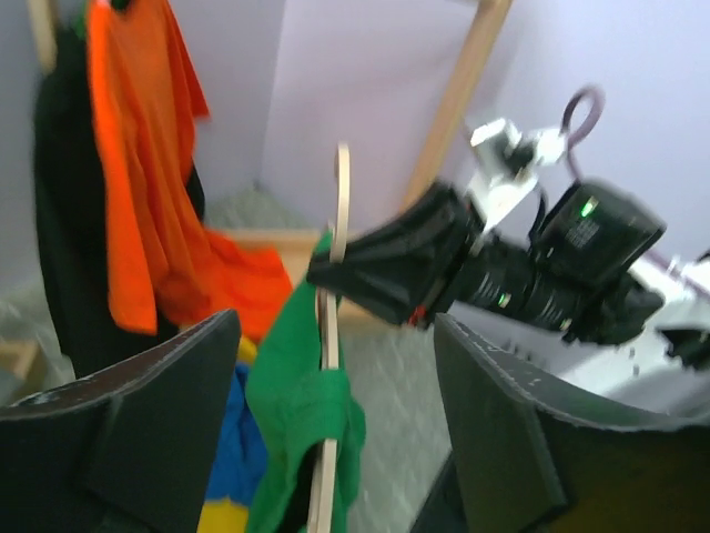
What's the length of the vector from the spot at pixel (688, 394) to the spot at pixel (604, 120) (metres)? 0.482 metres
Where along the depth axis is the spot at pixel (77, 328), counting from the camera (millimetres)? 445 millimetres
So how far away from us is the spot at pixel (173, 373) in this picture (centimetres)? 9.5 centimetres
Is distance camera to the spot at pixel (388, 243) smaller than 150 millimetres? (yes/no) no
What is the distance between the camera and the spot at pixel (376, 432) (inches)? 26.9 inches
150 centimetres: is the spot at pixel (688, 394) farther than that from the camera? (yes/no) no
